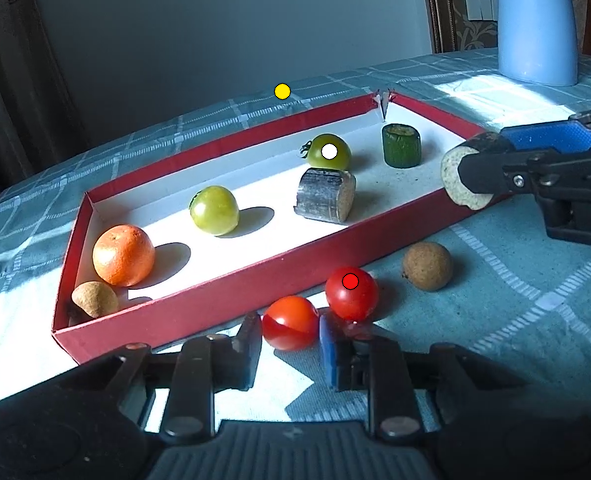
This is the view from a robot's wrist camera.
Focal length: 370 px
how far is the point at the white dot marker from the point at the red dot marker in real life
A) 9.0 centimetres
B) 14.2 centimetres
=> B)
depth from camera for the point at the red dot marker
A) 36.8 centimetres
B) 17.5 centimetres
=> B)
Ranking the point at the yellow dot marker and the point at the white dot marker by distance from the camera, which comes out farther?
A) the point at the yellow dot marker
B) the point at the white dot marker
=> A)
